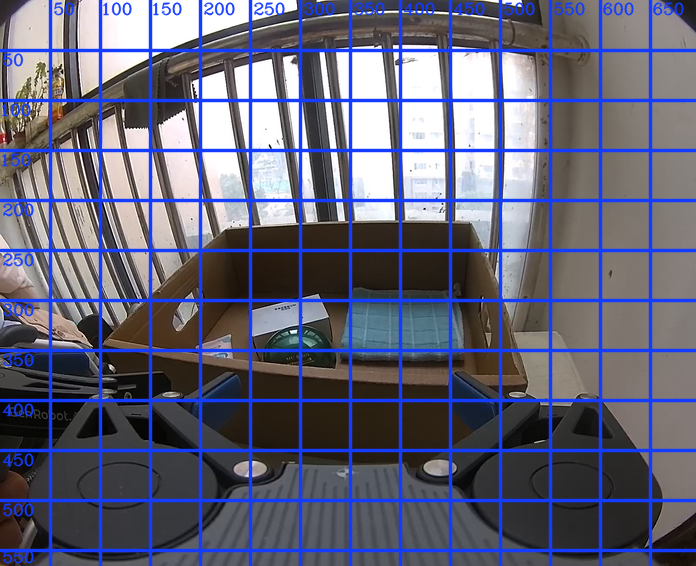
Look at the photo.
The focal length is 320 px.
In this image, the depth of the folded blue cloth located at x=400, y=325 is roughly 39.6 centimetres.
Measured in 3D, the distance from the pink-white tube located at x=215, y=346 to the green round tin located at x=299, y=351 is 13.2 centimetres.
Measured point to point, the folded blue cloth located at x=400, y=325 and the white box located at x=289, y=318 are 13.5 centimetres apart.
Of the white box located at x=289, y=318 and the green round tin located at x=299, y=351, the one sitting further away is the white box.
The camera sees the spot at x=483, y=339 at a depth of 31.4 centimetres.
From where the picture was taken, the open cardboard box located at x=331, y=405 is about 21.7 centimetres away.
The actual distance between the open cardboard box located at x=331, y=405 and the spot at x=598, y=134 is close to 74.8 centimetres.
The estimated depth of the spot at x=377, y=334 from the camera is 38.4 centimetres.
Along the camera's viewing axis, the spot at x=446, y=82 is 53.3 centimetres out.
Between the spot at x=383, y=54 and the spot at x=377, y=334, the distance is 55.5 centimetres.
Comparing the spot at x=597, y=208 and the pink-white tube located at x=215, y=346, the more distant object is the spot at x=597, y=208.
